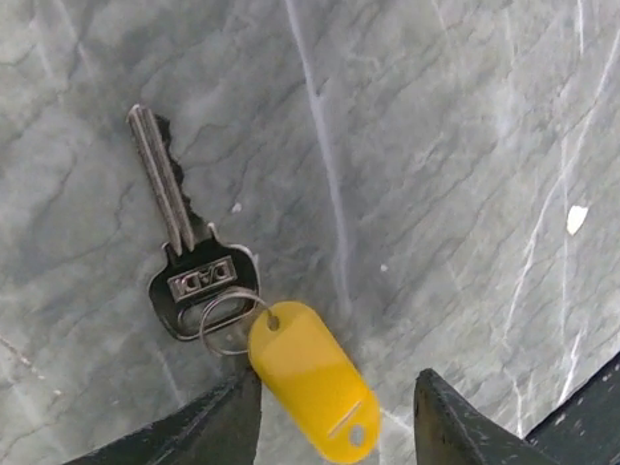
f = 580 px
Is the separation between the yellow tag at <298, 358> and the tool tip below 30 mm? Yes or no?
Yes
